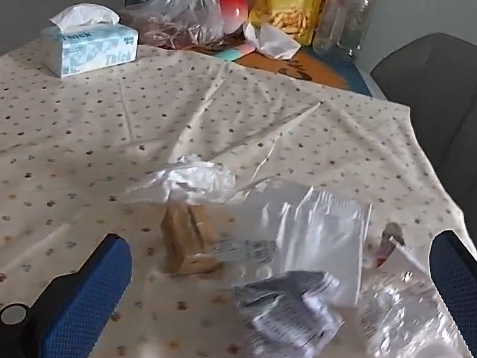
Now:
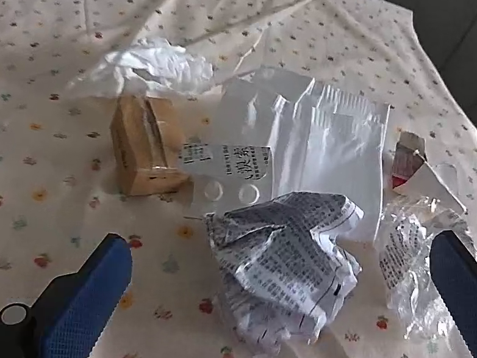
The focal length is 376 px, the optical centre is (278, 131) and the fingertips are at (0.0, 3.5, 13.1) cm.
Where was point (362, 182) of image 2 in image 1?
[345, 264]
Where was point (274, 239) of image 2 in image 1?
[279, 301]
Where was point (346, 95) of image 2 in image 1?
[337, 199]
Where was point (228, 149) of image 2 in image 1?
[248, 243]
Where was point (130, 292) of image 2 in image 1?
[177, 339]
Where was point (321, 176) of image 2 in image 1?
[315, 260]
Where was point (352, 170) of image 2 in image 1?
[339, 255]
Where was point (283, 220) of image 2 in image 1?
[285, 288]
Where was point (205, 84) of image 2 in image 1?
[230, 192]
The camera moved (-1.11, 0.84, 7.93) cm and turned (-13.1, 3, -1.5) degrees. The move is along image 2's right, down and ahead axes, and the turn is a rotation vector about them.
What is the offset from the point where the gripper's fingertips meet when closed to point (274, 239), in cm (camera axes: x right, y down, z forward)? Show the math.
Same point in image 1: (279, 301)
Lens distortion: too large to triangulate
Estimated depth: about 13.8 cm
Right of the camera = (x - centre x) * depth / focal length = (274 - 278) * 13.8 / 376 = -0.1 cm
Down from the camera = (y - centre y) * depth / focal length = (239 - 131) * 13.8 / 376 = 4.0 cm
Offset = (right, down, depth) - fingertips = (-0.1, 4.0, 13.8) - (0.0, 3.5, 13.1) = (-0.1, 0.5, 0.7) cm
Between the fingers? maybe
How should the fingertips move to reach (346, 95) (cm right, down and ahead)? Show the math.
Same point in image 1: (337, 199)
Lens distortion: small
With the camera's turn undone = (337, 199) rotated by (13.1, -3, 1.5) degrees = (316, 113)
Shift in x = 316 - 346 = -30 px
Pixels from centre = 316 - 278 = 38 px
Depth = (focal length * move right - pixels from centre * move ahead) / shift = (376 * (-1.11) - 38 * 7.93) / (-30) = (-417.36 - 301.34) / (-30) = -718.7 / (-30) = 24.0 cm
Right of the camera = (x - centre x) * depth / focal length = (346 - 278) * 24.0 / 376 = 4.3 cm
Down from the camera = (y - centre y) * depth / focal length = (95 - 131) * 24.0 / 376 = -2.3 cm
Offset = (right, down, depth) - fingertips = (4.3, -2.3, 24.0) - (0.0, 3.5, 13.1) = (4.3, -5.8, 10.9) cm
Between the fingers? no
